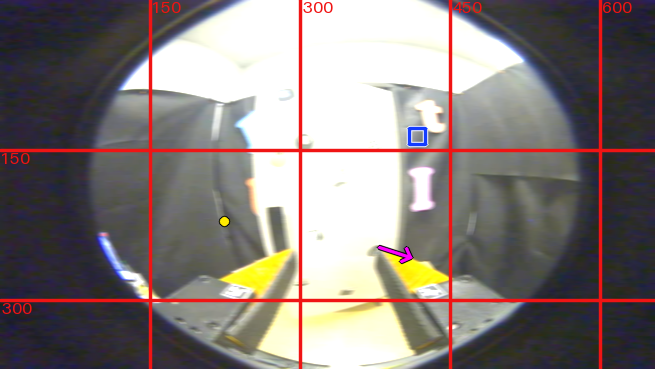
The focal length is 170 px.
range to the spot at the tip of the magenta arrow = 963 mm.
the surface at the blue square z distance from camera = 859 mm.
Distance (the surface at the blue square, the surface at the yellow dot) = 1380 mm.
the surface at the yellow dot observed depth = 955 mm.
